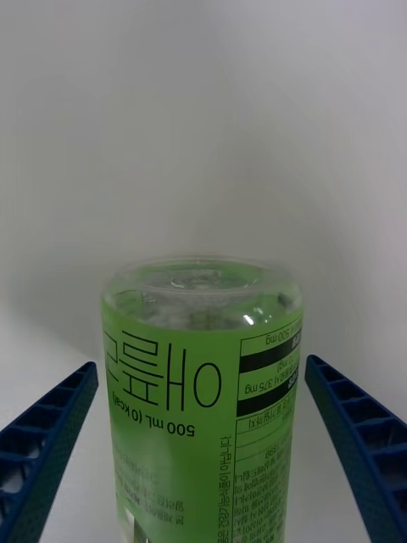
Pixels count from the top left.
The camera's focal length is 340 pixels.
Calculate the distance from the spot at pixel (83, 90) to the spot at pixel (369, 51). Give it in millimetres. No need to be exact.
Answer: 107 mm.
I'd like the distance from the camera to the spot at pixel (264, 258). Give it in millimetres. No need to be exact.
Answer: 137 mm.
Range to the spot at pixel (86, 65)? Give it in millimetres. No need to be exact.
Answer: 126 mm.
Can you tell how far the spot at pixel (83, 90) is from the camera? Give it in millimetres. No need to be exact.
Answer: 128 mm.
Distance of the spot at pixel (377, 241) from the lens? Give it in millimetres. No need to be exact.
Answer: 132 mm.
